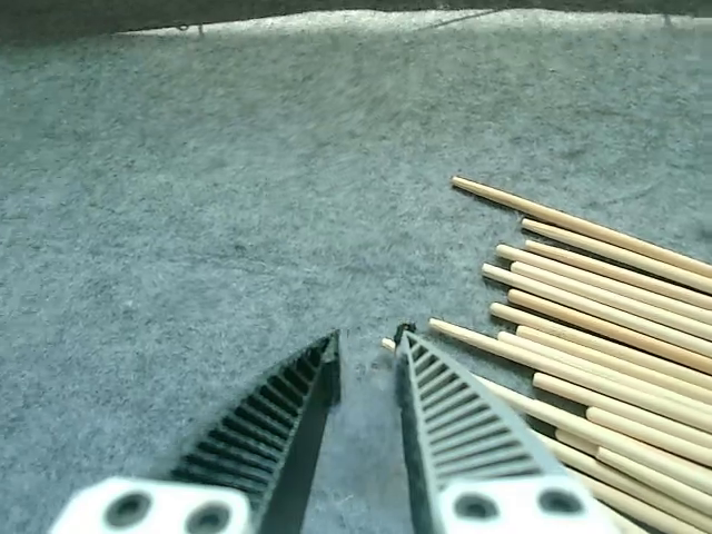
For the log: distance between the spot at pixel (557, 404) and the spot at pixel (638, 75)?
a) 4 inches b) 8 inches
b

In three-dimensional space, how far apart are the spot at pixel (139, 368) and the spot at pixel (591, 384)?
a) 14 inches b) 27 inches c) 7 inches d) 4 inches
c

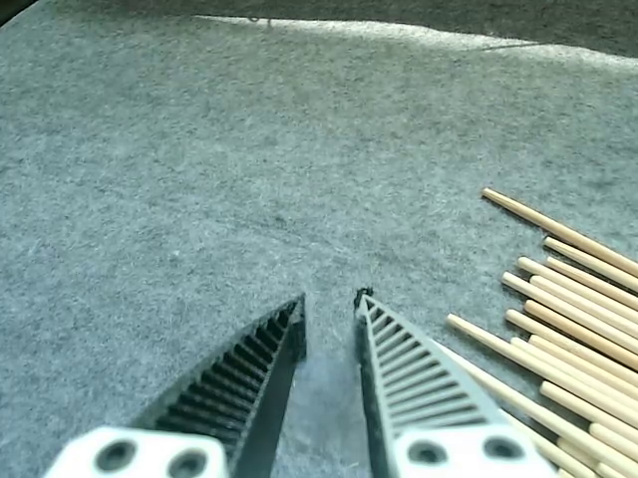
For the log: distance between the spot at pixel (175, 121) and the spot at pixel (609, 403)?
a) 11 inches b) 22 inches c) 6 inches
a

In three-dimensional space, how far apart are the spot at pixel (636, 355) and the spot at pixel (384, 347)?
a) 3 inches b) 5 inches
b

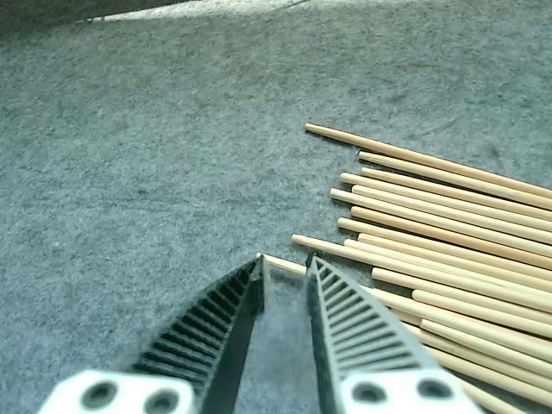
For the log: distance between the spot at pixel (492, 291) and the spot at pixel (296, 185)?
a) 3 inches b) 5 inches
b

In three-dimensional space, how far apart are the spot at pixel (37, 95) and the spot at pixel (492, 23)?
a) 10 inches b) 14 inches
b

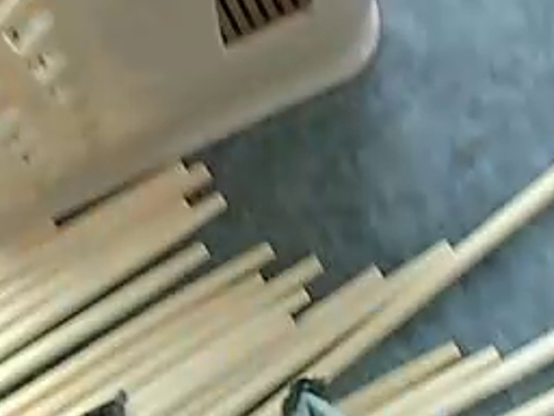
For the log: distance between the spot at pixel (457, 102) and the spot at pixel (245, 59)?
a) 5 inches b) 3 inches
b

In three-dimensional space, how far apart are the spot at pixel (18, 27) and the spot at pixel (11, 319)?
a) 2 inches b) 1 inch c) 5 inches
c

